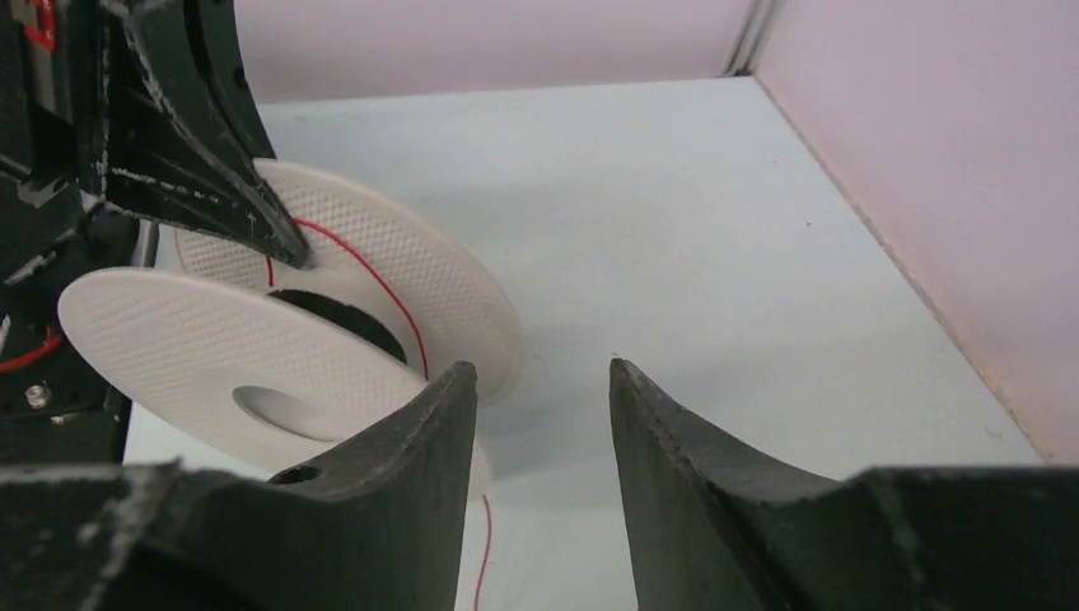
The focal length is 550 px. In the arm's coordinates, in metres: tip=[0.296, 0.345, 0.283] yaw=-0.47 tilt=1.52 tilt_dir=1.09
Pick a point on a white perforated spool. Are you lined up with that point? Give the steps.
White perforated spool: at (185, 337)
Where the gripper would land, going straight down: (492, 571)
Offset right in the picture ≈ -0.134 m
Offset up in the picture ≈ 0.043 m
Picture right, in the arm's axes = (cos(yaw), sin(yaw)) = (cos(-0.47), sin(-0.47)) = (0.892, -0.453)
Picture up, in the arm's axes = (-sin(yaw), cos(yaw)) = (0.453, 0.892)
Move = offset right × picture right + offset up × picture up = -0.134 × (0.892, -0.453) + 0.043 × (0.453, 0.892) = (-0.100, 0.099) m
Goal = tip + move = (0.296, 0.345) + (-0.100, 0.099) = (0.196, 0.444) m
Length of the move = √((-0.100)² + 0.099²) = 0.141 m
Lined up (within 0.02 m)? 0.141 ≥ 0.02, so no
